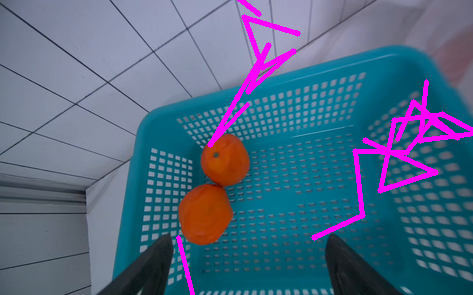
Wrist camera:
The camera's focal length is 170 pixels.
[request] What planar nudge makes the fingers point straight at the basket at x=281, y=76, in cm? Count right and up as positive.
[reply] 4.5, 7.0
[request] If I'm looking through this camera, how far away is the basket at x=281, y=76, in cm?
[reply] 19.9
